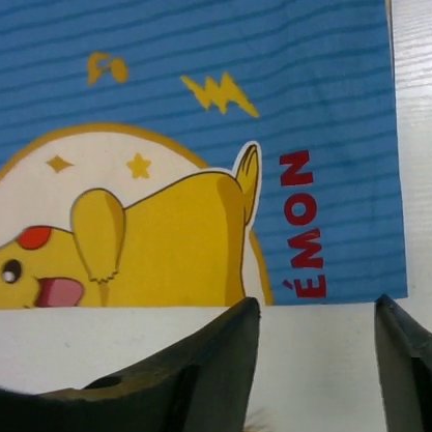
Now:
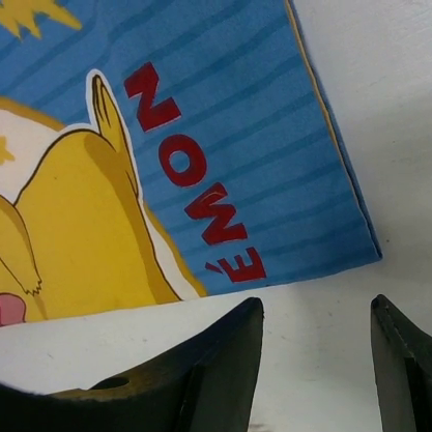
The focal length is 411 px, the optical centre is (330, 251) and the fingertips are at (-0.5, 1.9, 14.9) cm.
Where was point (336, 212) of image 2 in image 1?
[388, 262]
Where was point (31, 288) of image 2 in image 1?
[101, 277]
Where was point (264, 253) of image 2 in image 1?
[330, 280]
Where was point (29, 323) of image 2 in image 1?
[81, 308]
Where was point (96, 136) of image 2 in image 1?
[231, 179]
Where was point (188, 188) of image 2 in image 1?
[296, 226]
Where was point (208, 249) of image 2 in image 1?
[291, 270]
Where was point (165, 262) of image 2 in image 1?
[248, 274]
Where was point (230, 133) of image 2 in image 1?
[340, 201]
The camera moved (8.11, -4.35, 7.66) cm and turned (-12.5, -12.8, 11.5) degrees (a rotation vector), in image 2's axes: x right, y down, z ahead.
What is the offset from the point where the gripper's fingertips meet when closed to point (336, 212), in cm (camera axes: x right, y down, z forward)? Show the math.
Same point in image 1: (388, 262)
Lens distortion: small
Corrected for the turn = (388, 262) rotated by (12.5, 12.8, -11.5) degrees = (480, 147)
Parallax in x = 480 - 336 = 144 px
Pixels from centre = 480 - 330 = 150 px
Depth = (focal length * move right - pixels from centre * move ahead) / parallax = (411 * 8.11 - 150 * 7.66) / 144 = (3333.21 - 1149) / 144 = 2184.21 / 144 = 15.2 cm
Right of the camera = (x - centre x) * depth / focal length = (336 - 330) * 15.2 / 411 = 0.2 cm
Down from the camera = (y - centre y) * depth / focal length = (212 - 251) * 15.2 / 411 = -1.4 cm
From the fingertips = (right, down, depth) - fingertips = (0.2, -1.4, 15.2) - (-0.5, 1.9, 14.9) = (0.7, -3.3, 0.3) cm
Would the fingertips close on that exact spot? no
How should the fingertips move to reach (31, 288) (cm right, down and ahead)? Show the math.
Same point in image 1: (101, 277)
Lens distortion: small
Corrected for the turn = (101, 277) rotated by (12.5, 12.8, -11.5) degrees = (210, 221)
Parallax in x = 210 - 31 = 179 px
Pixels from centre = 210 - 330 = -120 px
Depth = (focal length * move right - pixels from centre * move ahead) / parallax = (411 * 8.11 - (-120) * 7.66) / 179 = (3333.21 - (-919.2)) / 179 = 4252.41 / 179 = 23.8 cm
Right of the camera: about -17.6 cm
Down from the camera: about 2.2 cm
From the fingertips = (right, down, depth) - fingertips = (-17.6, 2.2, 23.8) - (-0.5, 1.9, 14.9) = (-17.1, 0.3, 8.9) cm
Would the fingertips close on that exact spot? no
